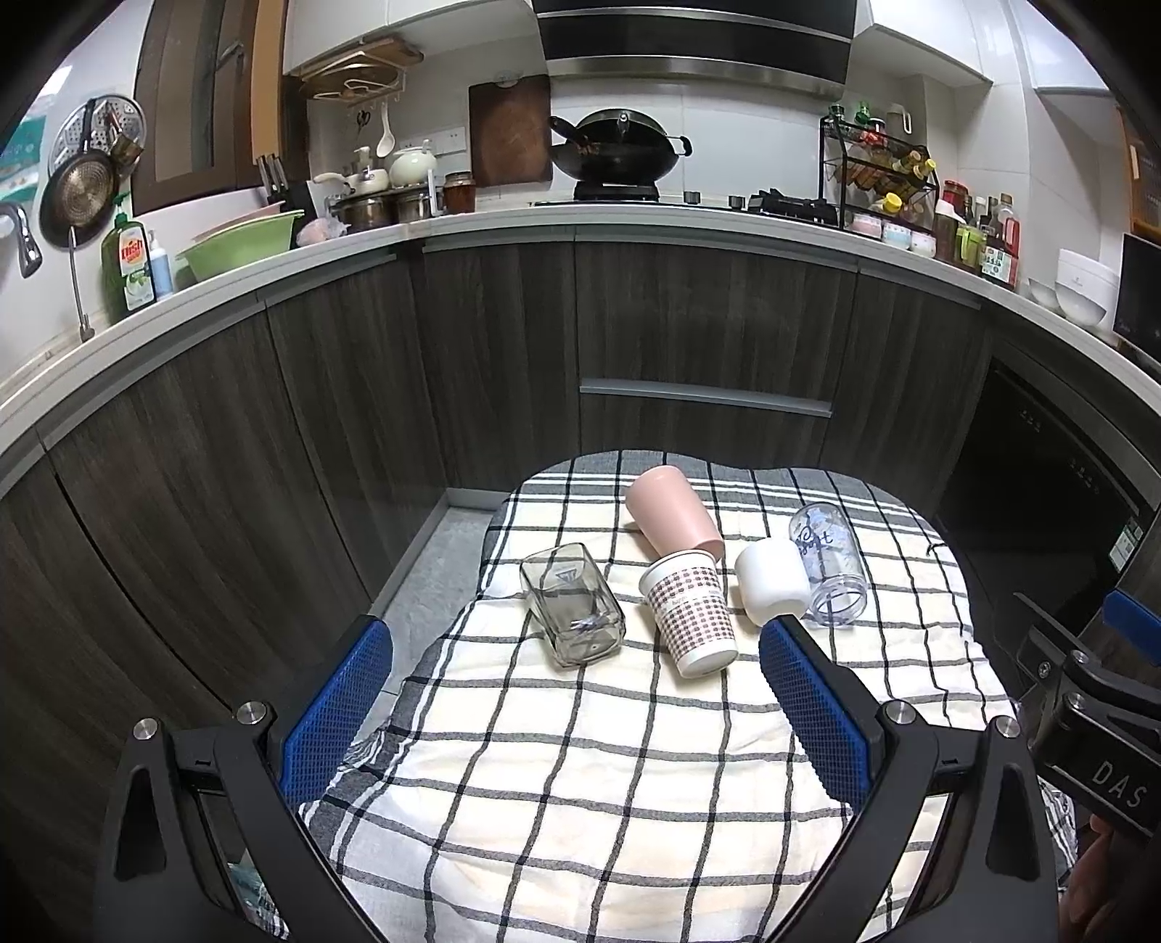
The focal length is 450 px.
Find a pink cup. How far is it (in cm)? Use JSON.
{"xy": [670, 511], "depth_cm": 44.0}
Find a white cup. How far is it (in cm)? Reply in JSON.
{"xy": [770, 582], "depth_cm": 36.3}
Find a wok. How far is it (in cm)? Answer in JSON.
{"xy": [617, 148], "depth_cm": 78.6}
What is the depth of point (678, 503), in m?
0.45
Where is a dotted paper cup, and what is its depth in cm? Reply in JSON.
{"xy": [690, 611], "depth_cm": 34.2}
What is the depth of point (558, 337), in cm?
94.0
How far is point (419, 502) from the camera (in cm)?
109.7
